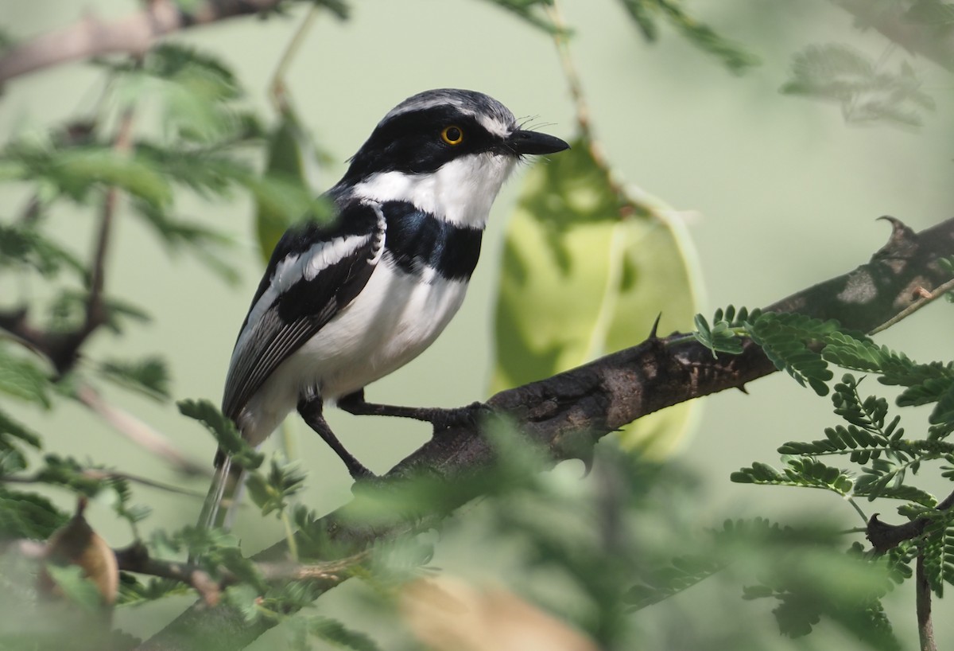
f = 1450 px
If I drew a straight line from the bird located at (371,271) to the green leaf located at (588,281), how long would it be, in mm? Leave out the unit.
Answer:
43
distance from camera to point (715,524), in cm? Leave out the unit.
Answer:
16
